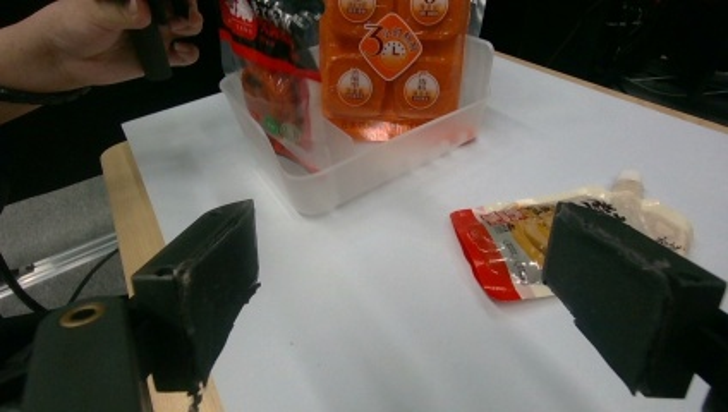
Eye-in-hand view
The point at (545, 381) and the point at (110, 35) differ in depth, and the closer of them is the point at (545, 381).
